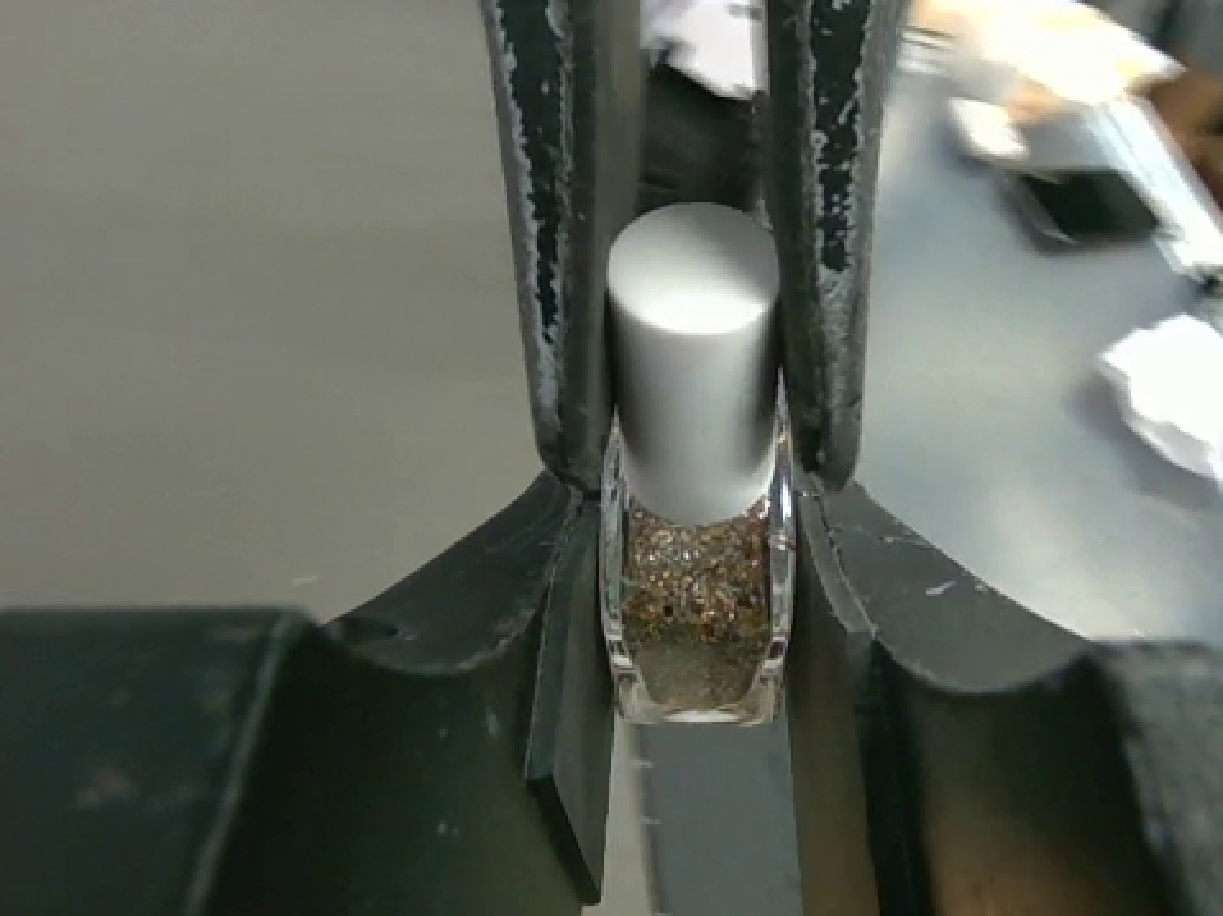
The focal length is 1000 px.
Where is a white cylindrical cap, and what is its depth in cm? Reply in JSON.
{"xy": [689, 267], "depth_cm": 8.3}
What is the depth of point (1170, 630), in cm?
55.9
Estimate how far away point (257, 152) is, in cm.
54.8
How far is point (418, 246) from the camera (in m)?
0.55
